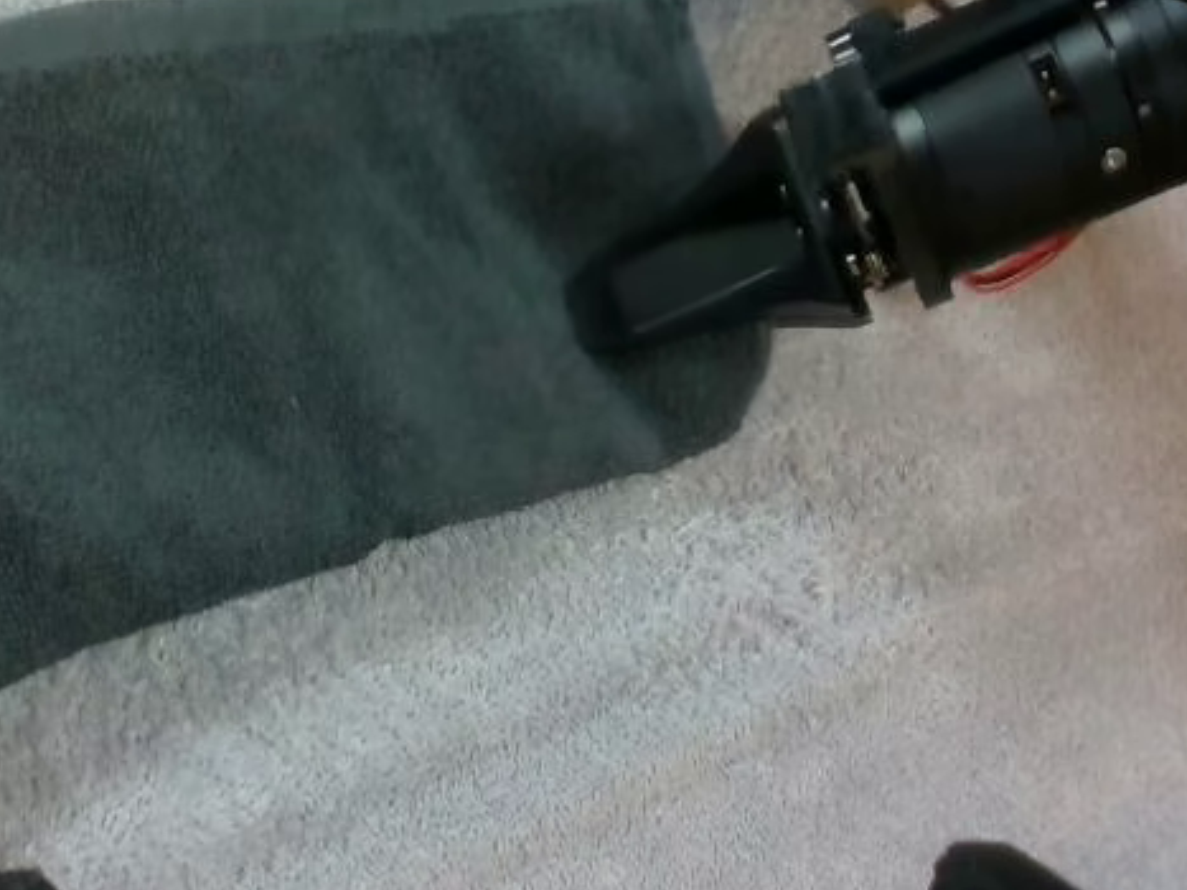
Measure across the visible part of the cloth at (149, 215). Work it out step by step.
Physical size ≈ 14.4 cm
Endpoints: (103, 5), (232, 594)
Size in the image = √((232 - 103)² + (594 - 5)²) = 603 px
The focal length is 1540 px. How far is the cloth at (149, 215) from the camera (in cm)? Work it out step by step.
Distance = focal length · physical size / size in the image = 1540 · 14.4 / 603 = 36.8 cm
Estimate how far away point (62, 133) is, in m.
0.36
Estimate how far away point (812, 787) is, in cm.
43.4
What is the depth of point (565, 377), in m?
0.42
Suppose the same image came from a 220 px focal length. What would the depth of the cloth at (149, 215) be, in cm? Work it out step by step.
Distance = focal length · physical size / size in the image = 220 · 14.4 / 603 = 5.3 cm
